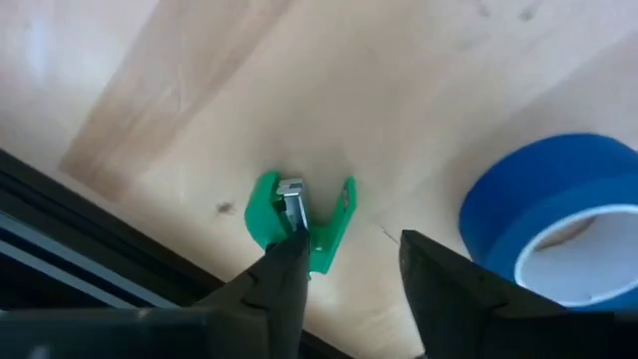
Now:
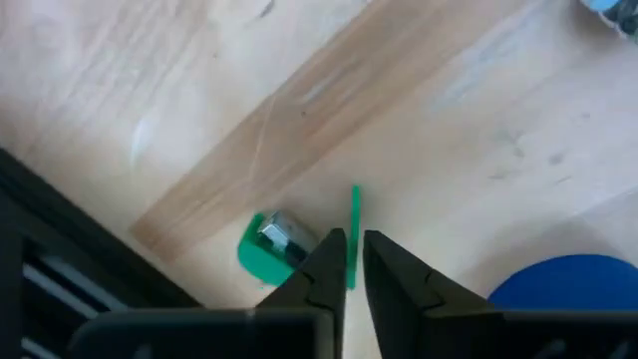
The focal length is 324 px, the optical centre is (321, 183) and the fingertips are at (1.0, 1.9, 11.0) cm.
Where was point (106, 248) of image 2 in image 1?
[44, 195]
